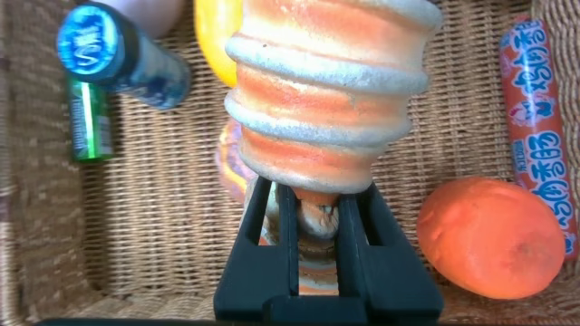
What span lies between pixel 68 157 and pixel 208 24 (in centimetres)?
16.6

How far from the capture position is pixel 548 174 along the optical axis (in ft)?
0.64

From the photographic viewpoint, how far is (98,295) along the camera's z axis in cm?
25.2

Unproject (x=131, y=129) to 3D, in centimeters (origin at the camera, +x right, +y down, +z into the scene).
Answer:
(-13.8, -3.3, 25.8)

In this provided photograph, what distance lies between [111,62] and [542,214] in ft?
0.84

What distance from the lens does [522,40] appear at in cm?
20.3

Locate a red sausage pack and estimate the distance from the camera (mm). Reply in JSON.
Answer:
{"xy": [536, 127], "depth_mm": 198}

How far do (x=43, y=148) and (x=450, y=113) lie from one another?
0.32 metres

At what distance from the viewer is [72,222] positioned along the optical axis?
9.63 inches

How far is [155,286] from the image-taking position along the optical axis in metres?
0.25

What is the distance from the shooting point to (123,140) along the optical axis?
25.9 centimetres

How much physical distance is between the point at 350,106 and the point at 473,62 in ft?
0.70

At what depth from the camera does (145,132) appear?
25.7 cm

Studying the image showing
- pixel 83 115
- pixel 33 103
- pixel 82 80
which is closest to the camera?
pixel 82 80

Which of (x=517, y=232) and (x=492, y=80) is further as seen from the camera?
(x=492, y=80)

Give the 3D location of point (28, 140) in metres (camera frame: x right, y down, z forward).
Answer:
(-0.192, -0.019, 0.215)

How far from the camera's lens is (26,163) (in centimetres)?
21.2

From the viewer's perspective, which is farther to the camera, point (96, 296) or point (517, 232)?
point (96, 296)
